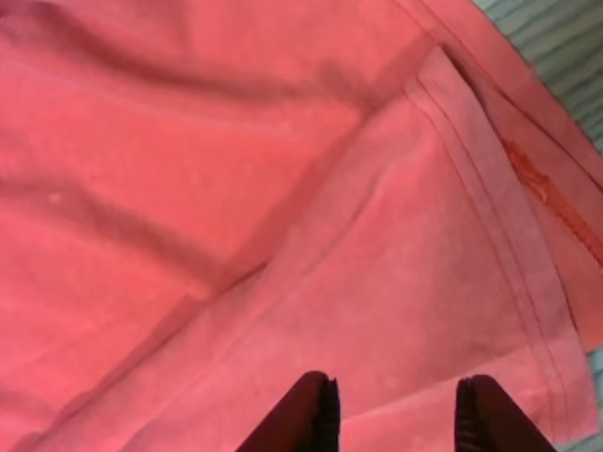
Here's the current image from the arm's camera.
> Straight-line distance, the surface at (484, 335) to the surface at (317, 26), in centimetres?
Roughly 13.4 cm in a straight line.
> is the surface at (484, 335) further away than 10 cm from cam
yes
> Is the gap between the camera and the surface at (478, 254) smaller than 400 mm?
yes
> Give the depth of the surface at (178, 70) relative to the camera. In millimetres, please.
Roughly 237 mm.
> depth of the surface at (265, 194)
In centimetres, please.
24.7 cm.
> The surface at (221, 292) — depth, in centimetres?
The surface at (221, 292) sits about 27.1 cm away.
